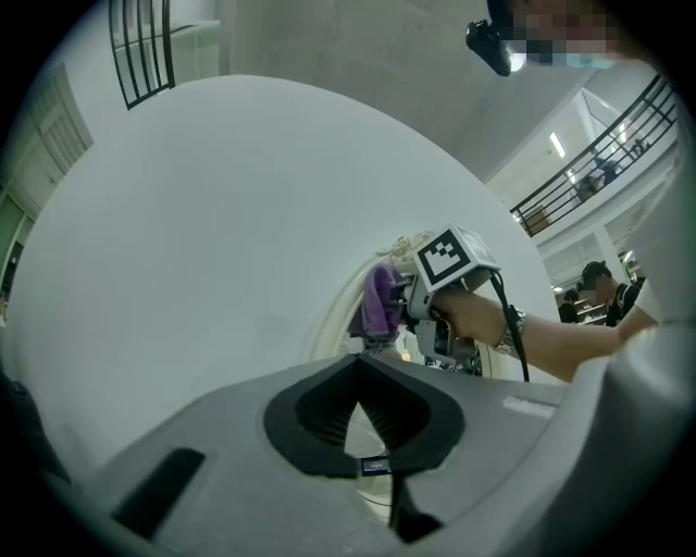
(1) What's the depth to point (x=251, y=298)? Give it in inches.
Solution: I'd say 9.1 inches.
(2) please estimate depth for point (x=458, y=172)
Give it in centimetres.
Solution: Somewhere near 83.6 centimetres.
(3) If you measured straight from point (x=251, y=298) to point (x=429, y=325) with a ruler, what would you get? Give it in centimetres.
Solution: Best guess: 26.0 centimetres.
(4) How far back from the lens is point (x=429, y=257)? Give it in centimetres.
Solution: 19.4 centimetres.
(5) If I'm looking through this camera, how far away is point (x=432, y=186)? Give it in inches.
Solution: I'd estimate 22.2 inches.
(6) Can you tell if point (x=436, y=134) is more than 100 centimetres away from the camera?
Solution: Yes
